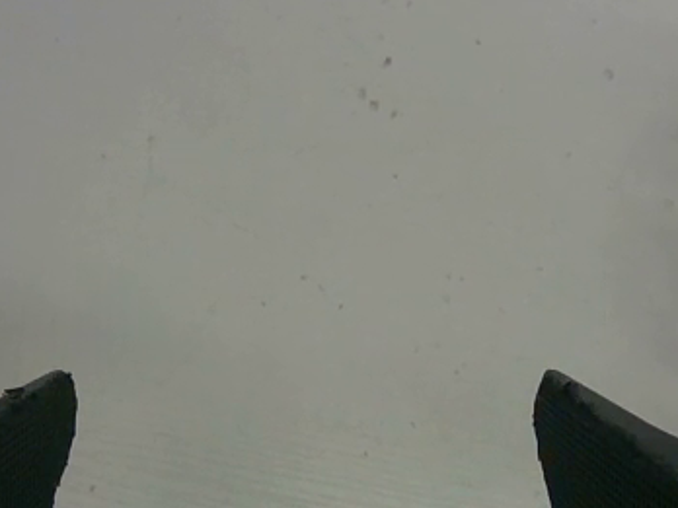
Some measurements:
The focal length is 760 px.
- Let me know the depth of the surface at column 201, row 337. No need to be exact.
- Seen from the camera, the surface at column 201, row 337 lies at a depth of 41 cm.
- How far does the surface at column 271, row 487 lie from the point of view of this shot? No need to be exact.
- Relative to the camera, the surface at column 271, row 487 sits at a depth of 38 cm.
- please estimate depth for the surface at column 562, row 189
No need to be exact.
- Measured from the camera, the surface at column 562, row 189 is 49 cm away.
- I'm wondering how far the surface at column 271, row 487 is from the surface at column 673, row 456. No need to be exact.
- As the crow flies, the surface at column 673, row 456 to the surface at column 271, row 487 is 31 cm.
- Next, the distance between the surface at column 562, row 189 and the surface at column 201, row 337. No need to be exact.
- Going straight from the surface at column 562, row 189 to the surface at column 201, row 337 covers 25 cm.
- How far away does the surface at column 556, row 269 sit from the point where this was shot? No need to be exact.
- In this image, the depth of the surface at column 556, row 269 is roughly 47 cm.
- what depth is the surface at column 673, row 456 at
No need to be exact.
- Looking through the camera, the surface at column 673, row 456 is about 10 cm away.
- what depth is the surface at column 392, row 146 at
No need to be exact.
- The surface at column 392, row 146 sits 48 cm from the camera.
